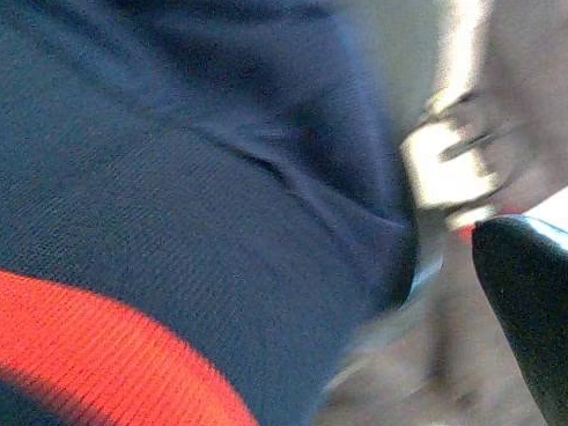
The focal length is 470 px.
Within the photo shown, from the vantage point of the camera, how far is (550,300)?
7.6cm

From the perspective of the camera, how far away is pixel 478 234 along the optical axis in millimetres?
99

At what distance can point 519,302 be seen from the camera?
0.08m

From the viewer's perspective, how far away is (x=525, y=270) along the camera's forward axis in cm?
8.3

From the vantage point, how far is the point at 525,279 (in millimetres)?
83

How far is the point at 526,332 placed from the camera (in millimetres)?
81

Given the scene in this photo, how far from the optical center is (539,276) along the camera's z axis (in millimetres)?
80

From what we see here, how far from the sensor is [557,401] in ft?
0.24

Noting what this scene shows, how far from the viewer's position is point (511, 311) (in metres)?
0.09
